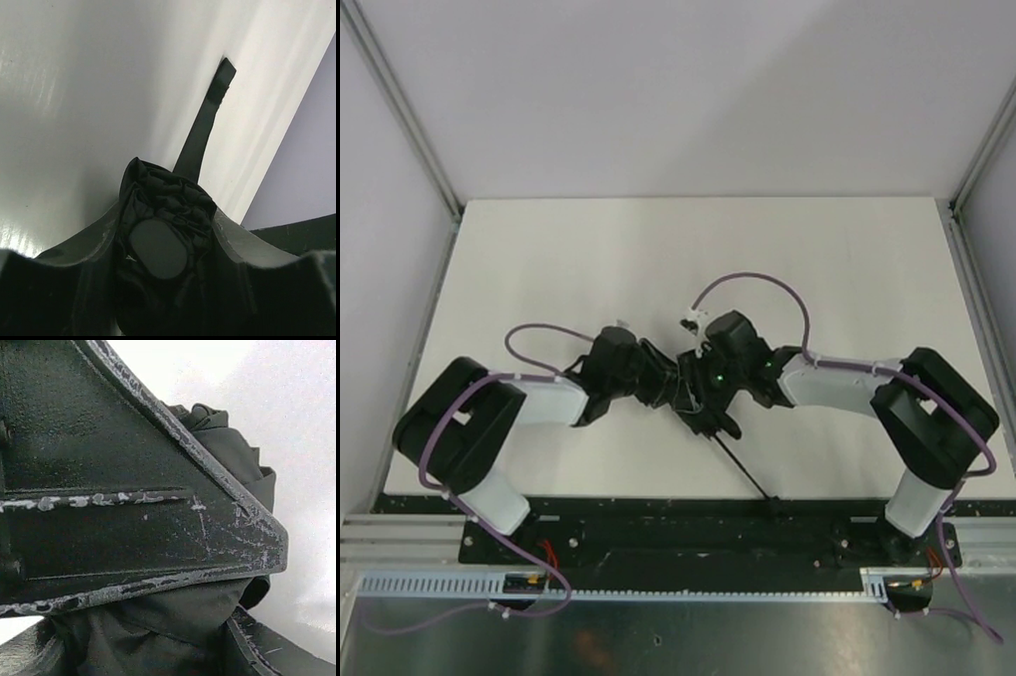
The gap between the jaw tips and the canopy fabric located at (152, 657) is about 4.5 cm.
